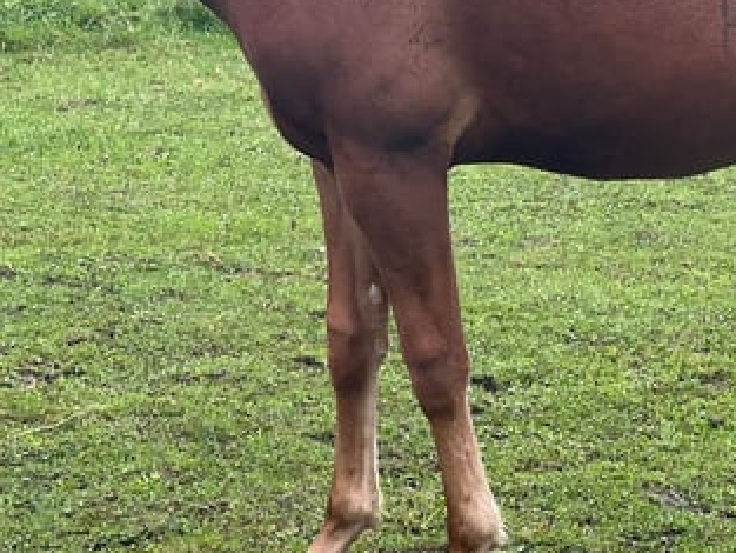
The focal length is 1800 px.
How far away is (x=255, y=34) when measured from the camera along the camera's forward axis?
3.89m

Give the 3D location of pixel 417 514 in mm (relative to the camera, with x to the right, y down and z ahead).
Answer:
(127, 596, 4614)

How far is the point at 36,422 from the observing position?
17.1 ft

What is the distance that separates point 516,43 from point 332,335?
0.88 metres

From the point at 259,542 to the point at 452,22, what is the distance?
4.68 ft

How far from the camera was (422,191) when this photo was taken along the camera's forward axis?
381 cm

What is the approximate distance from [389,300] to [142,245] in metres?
2.85

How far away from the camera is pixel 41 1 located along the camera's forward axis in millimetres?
10642

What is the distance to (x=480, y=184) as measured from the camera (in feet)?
25.2

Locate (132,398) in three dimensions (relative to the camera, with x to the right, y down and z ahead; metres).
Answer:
(-0.68, 0.35, 5.35)

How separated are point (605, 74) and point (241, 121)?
5.03m

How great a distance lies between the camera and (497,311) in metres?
6.04

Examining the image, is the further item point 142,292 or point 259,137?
point 259,137

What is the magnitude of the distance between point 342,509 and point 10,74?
233 inches

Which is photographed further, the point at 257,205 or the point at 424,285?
the point at 257,205

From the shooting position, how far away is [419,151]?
149 inches

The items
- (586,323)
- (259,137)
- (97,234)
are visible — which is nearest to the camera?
(586,323)

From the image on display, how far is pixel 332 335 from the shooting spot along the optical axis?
4.26 metres

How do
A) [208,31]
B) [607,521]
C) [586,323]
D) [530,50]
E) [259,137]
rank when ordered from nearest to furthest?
[530,50] < [607,521] < [586,323] < [259,137] < [208,31]

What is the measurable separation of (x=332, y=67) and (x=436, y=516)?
4.41ft

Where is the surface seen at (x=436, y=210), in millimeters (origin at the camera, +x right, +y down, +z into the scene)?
(145, -140, 3836)

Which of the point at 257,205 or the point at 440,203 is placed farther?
the point at 257,205

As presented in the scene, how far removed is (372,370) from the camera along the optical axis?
4.30 metres
